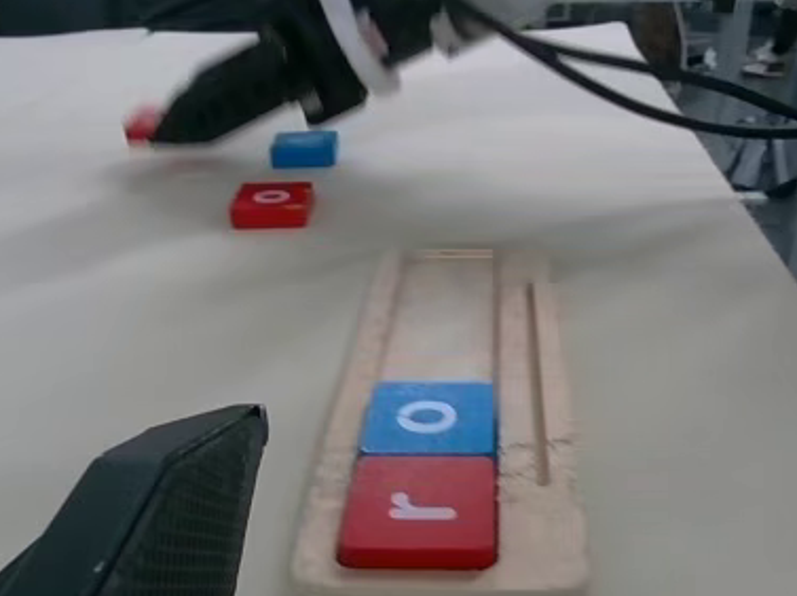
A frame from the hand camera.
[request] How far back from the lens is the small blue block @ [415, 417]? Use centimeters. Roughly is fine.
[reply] ~19 centimeters
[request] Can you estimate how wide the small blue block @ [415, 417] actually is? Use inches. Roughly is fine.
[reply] ~1 inch
